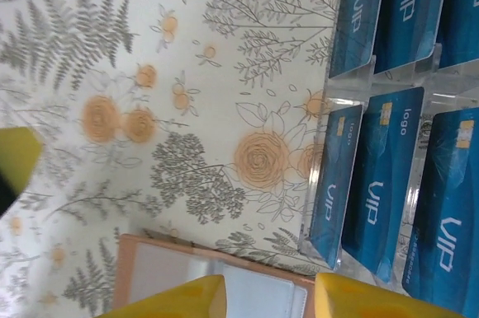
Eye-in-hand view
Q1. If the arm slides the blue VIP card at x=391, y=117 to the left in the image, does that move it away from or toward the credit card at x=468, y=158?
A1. away from

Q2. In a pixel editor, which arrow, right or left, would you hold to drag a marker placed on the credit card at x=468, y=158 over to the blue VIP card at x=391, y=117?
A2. left

